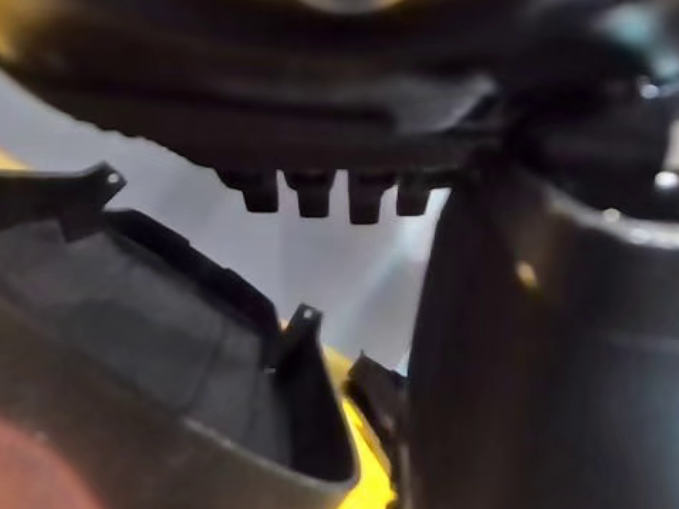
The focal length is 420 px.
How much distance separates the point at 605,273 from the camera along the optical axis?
0.043 meters

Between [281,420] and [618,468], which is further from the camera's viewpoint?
[281,420]

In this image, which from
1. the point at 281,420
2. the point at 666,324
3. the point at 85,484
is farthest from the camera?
the point at 281,420

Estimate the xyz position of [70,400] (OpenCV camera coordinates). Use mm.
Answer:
(-48, 26, 77)

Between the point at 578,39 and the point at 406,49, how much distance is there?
0.018 m

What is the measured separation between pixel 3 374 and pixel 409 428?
0.233ft

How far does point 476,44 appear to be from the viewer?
0.151 ft

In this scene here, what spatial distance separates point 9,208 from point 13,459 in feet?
0.317

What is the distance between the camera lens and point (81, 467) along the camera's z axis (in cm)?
7.8

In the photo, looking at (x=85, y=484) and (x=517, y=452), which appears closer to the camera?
(x=517, y=452)

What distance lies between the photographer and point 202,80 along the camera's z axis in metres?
0.051

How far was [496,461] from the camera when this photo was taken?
5.3cm

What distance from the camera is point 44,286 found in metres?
0.158

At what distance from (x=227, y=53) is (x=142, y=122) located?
0.061ft

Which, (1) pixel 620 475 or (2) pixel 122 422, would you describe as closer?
(1) pixel 620 475

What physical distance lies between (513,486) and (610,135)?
0.043 meters

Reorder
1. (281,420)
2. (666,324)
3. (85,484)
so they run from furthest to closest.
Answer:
(281,420) > (85,484) > (666,324)

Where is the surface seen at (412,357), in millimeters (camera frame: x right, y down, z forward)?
(12, 16, 68)

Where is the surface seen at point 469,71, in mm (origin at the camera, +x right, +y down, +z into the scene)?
(15, -21, 48)

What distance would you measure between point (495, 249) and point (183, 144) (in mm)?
46

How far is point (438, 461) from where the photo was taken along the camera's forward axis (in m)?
0.061

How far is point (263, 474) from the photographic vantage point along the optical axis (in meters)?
0.085

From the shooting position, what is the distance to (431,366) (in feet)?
0.203
